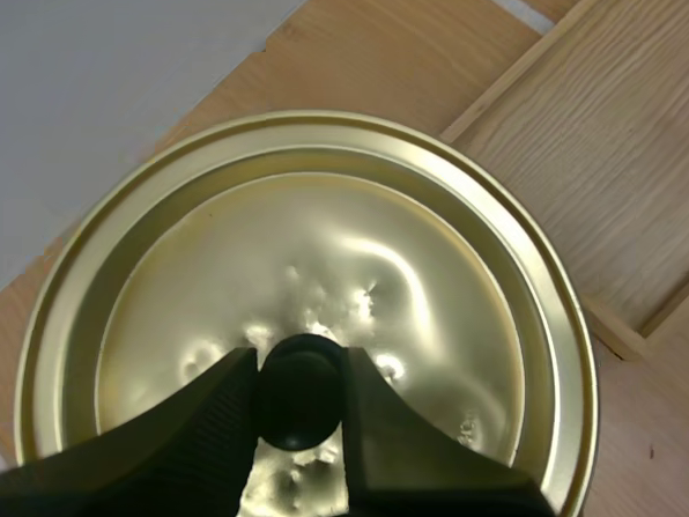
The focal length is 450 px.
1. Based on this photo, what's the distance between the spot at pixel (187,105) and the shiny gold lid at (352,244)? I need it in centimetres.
About 21.8 centimeters.
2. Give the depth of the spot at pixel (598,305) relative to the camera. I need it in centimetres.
About 22.8 centimeters.
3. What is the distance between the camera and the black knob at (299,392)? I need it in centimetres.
About 11.6 centimeters.
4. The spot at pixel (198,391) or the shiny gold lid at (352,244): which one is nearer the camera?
The spot at pixel (198,391).
